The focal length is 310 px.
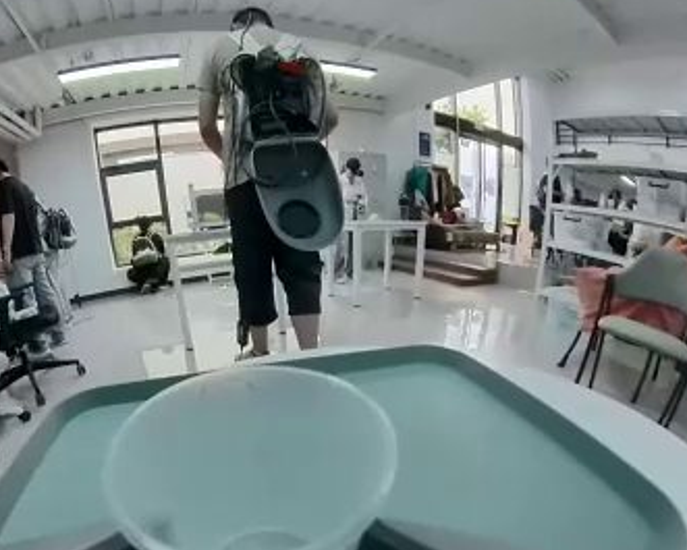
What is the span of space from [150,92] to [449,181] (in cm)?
503.7

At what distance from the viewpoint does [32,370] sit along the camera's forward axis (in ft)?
3.932

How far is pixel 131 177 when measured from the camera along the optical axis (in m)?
4.061

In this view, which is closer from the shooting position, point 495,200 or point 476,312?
point 476,312

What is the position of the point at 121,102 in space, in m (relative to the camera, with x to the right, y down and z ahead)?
(-2.844, -2.628, 3.632)

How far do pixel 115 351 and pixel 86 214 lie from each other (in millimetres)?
3031

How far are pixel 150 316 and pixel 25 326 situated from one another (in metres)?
1.598

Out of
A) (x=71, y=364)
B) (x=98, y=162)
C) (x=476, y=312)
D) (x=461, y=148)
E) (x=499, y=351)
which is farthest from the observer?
(x=461, y=148)

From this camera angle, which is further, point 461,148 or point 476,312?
point 461,148

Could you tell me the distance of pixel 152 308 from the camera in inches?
121.43

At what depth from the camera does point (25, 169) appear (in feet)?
10.013

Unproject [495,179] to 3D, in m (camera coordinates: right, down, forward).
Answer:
(3.171, -2.054, 6.753)

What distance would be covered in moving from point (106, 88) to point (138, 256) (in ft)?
7.750

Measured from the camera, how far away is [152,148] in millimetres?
4158

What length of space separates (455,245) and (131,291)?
5188 millimetres

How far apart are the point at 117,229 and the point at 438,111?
19.674 ft

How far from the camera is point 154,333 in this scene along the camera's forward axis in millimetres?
2262

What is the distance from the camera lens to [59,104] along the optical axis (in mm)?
3142

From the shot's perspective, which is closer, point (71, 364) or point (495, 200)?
point (71, 364)

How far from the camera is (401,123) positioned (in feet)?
18.962

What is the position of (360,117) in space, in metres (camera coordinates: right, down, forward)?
(0.349, -2.612, 5.329)

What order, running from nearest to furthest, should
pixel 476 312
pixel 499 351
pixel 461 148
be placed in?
pixel 499 351 < pixel 476 312 < pixel 461 148

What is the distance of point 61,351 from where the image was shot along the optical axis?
1.820 meters
